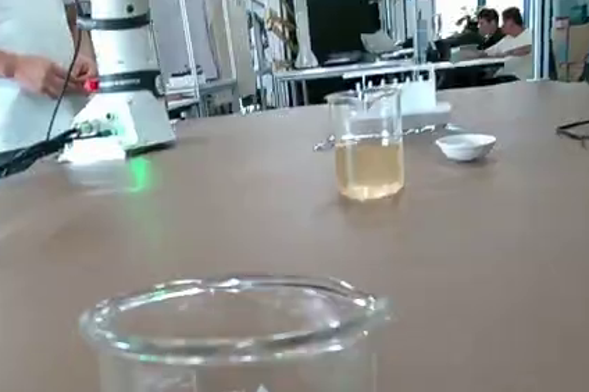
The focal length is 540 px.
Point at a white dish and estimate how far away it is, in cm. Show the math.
Position in the image: (464, 148)
Opposite edges: (439, 148), (492, 148)
Span in pixels = 492 - 439 = 53 px
Real span ≈ 6.0 cm
Depth = focal length · real span / span in pixels = 540 · 6.0 / 53 = 61.1 cm
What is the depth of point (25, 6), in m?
1.304
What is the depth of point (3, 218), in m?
0.632
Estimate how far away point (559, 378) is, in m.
0.224
